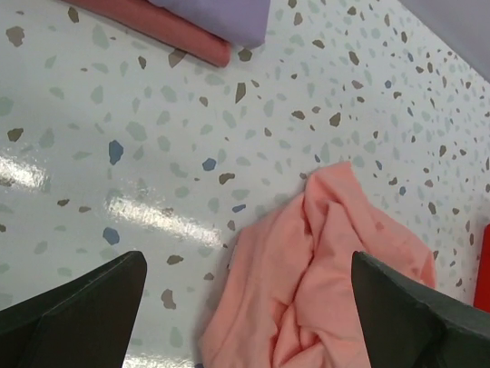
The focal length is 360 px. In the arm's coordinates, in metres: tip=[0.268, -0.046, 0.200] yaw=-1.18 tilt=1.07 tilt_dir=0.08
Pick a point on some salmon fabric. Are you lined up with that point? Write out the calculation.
Salmon fabric: at (283, 345)
Going straight down, the gripper lands at: (145, 253)
Gap right in the image: about 0.127 m
Gap up in the image: about -0.087 m
Image right, in the arm's axes = (cos(yaw), sin(yaw)) = (cos(-1.18), sin(-1.18)) = (0.381, -0.925)
Image up, in the arm's axes = (-sin(yaw), cos(yaw)) = (0.925, 0.381)
Move = gap right * image right + gap up * image up = 0.127 * (0.381, -0.925) + (-0.087) * (0.925, 0.381) = (-0.032, -0.151) m
Goal = tip + move = (0.268, -0.046) + (-0.032, -0.151) = (0.236, -0.197) m
Length of the move = sqrt((-0.032)^2 + (-0.151)^2) = 0.154 m
Lined up (within 0.02 m)? 0.154 >= 0.02, so no
